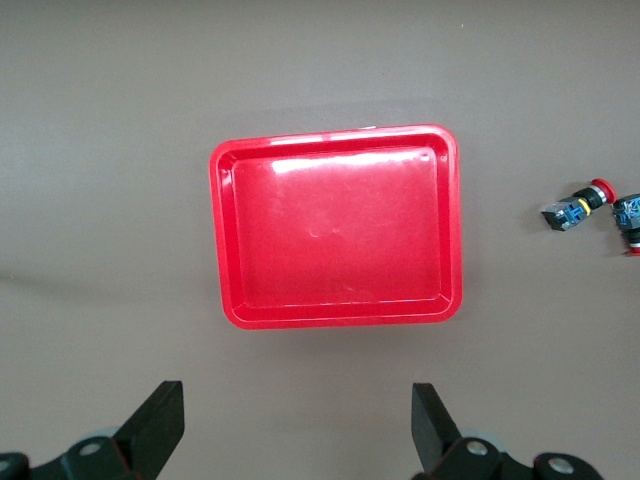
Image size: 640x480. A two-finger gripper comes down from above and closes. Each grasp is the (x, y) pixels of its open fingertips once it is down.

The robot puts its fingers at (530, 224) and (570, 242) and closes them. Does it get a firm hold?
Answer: No

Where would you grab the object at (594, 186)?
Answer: [[566, 184], [583, 225]]

